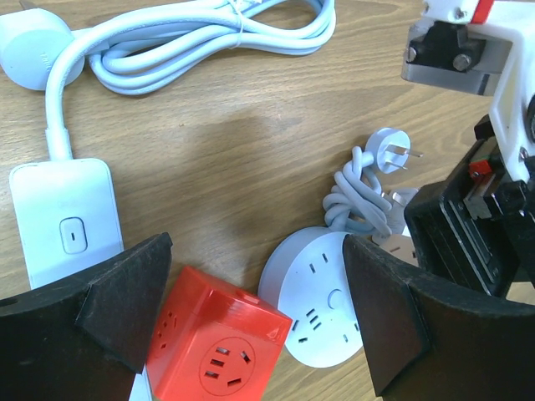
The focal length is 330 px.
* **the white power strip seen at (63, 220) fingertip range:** 0.098 metres.
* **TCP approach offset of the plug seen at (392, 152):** 0.115 metres.
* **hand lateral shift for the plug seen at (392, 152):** 0.104 metres to the right.
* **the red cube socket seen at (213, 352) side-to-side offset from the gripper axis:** 0.023 metres to the left.
